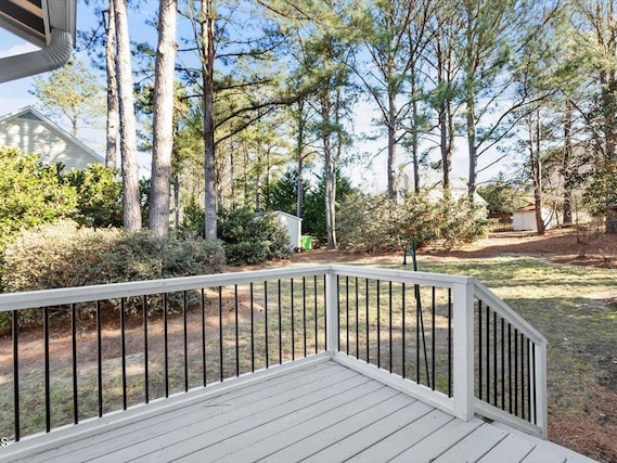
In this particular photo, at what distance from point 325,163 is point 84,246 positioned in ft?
38.9

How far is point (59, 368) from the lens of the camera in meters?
3.68

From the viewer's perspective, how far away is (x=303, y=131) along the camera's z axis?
593 inches

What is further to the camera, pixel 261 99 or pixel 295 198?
pixel 295 198

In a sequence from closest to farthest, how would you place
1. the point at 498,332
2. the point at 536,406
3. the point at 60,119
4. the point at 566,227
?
the point at 536,406 < the point at 498,332 < the point at 566,227 < the point at 60,119

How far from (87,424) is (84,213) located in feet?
23.8

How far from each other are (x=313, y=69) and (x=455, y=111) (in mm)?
6096

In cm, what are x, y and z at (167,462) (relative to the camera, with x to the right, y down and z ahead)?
(-70, 115, 167)

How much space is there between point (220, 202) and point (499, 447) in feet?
72.0

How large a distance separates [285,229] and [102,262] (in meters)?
7.67

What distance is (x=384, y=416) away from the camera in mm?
2039

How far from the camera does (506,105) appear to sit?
1227cm

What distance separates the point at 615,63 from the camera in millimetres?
9493

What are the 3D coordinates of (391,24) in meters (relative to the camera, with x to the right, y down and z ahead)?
(3.03, -7.49, 11.88)

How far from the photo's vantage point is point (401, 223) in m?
11.4

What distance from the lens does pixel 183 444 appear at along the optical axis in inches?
72.0

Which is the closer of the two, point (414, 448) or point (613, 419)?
point (414, 448)

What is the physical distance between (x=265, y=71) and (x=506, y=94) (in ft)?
29.4

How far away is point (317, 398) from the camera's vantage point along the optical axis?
7.53 ft

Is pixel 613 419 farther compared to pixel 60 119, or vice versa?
pixel 60 119

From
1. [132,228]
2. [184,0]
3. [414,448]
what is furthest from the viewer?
[184,0]

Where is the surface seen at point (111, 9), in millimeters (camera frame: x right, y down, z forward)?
(-4414, -4985, 7572)

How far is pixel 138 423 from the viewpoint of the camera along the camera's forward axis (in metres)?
2.06
